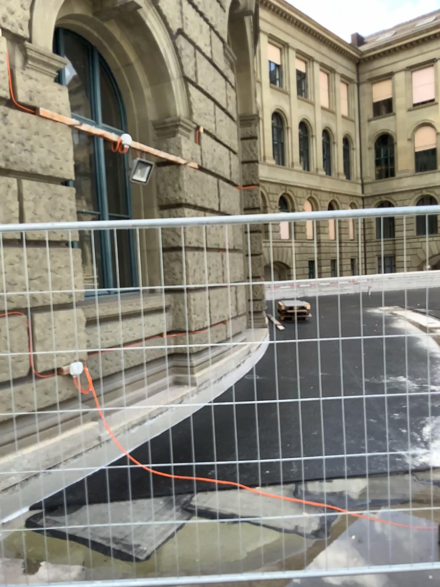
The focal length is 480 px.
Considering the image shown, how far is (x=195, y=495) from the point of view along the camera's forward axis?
3.61 metres

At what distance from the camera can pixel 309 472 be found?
378 centimetres

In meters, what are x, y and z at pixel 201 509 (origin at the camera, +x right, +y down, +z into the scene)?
(-0.14, 1.53, 3.40)

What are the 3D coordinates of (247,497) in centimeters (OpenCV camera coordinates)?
(19, 149, 350)

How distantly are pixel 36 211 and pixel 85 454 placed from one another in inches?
78.0

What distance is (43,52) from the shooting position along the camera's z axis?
3793 millimetres

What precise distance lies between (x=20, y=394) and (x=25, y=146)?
6.03ft

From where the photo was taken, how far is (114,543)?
3010mm

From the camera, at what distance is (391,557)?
2.81 meters

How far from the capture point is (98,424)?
4.07 metres

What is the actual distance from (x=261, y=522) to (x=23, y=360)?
202 cm

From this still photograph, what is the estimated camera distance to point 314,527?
309cm

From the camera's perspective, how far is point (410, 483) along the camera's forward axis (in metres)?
3.48

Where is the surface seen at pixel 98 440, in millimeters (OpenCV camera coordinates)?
(-1024, 1242, 4039)

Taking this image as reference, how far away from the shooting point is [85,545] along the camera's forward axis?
3.02m
